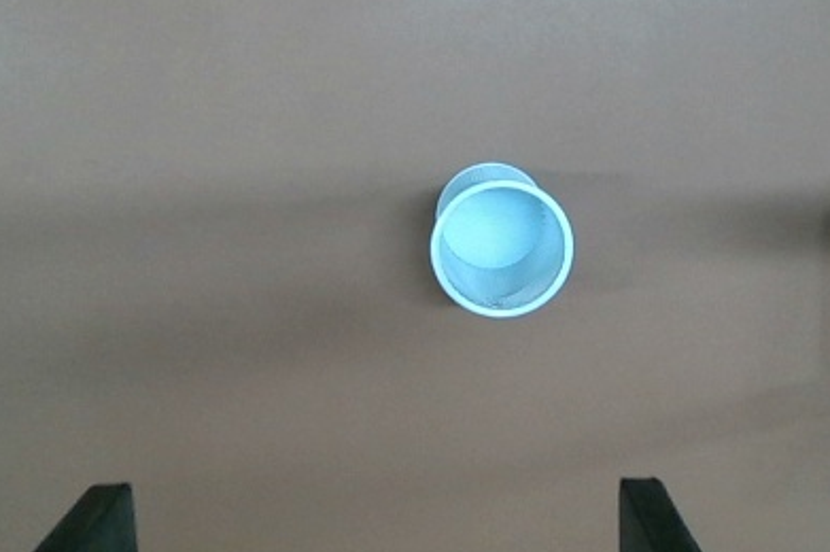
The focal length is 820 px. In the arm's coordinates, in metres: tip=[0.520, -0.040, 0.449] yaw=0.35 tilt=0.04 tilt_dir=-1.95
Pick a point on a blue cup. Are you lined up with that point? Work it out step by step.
Blue cup: at (502, 245)
Spot straight below the gripper: (430, 188)
Error right in the image ≈ 0.051 m
Error up in the image ≈ -0.038 m
Image right, in the arm's axes = (cos(yaw), sin(yaw)) = (cos(0.35), sin(0.35)) = (0.939, 0.343)
Image up, in the arm's axes = (-sin(yaw), cos(yaw)) = (-0.343, 0.939)
Move = error right · image right + error up · image up = 0.051 · (0.939, 0.343) + (-0.038) · (-0.343, 0.939) = (0.061, -0.018) m
Target = tip + move = (0.520, -0.040) + (0.061, -0.018) = (0.581, -0.058) m
Distance to move = √(0.061² + (-0.018)²) = 0.064 m
Lined up (within 0.02 m)? 0.064 ≥ 0.02, so no
